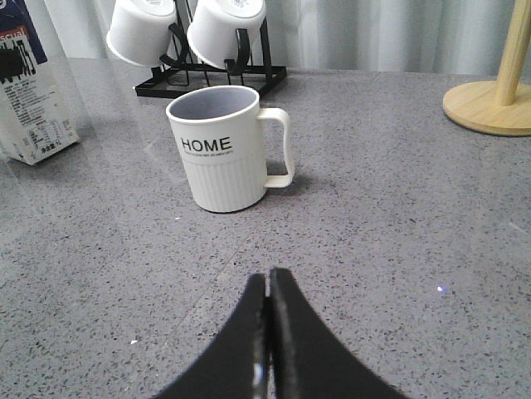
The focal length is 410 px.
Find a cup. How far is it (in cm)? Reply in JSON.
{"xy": [214, 120], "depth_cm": 32.0}
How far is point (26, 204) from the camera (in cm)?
44.4
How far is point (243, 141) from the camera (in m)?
0.34
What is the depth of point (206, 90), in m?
0.38
